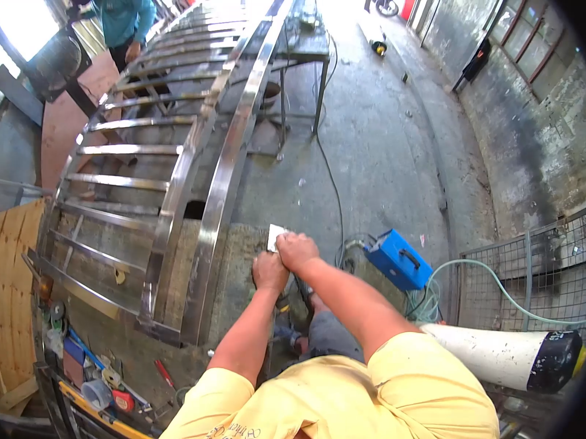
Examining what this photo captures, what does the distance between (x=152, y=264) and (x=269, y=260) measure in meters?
0.316

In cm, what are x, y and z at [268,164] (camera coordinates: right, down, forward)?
(-16.4, -36.4, 147.0)

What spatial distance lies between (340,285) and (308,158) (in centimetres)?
123.6

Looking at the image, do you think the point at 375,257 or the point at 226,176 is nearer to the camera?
the point at 226,176

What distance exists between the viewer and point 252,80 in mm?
678

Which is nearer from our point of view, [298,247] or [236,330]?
[236,330]

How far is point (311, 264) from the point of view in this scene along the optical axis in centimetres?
48.8

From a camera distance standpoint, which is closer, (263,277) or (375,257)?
(263,277)

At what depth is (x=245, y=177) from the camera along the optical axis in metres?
1.413

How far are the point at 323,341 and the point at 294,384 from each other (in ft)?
1.004

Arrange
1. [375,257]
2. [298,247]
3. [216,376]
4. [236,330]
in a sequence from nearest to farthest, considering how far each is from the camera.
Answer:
[216,376] < [236,330] < [298,247] < [375,257]

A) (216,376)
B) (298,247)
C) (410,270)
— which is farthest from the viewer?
(410,270)

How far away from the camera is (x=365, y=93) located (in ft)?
5.547

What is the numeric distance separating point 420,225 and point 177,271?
1.508 meters

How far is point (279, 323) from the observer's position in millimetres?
1173

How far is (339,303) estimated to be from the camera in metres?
0.364

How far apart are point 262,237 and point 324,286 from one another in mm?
259

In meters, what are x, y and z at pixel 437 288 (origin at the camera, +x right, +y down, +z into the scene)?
(1.041, 0.498, 1.325)

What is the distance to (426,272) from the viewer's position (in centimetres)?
110.4

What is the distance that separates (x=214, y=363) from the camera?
315 millimetres

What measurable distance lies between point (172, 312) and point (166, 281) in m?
0.097

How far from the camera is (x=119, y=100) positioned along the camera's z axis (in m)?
1.417

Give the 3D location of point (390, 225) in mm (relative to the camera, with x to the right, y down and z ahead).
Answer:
(643, 43, 1398)
